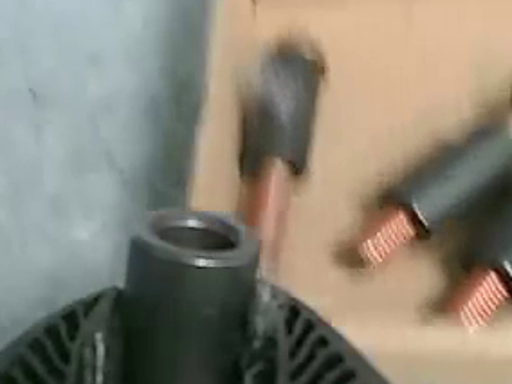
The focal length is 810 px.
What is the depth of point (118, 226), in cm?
22.2
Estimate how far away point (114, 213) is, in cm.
22.4
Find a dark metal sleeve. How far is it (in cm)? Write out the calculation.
Position in the image: (184, 305)
Edge pixels: (119, 336), (240, 357)
Apparent span = sqrt((240 - 119)^2 + (357 - 336)^2) = 123 px
True span ≈ 1.8 cm
Depth = focal length * true span / apparent span = 810 * 1.8 / 123 = 11.9 cm
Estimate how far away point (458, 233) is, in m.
0.204
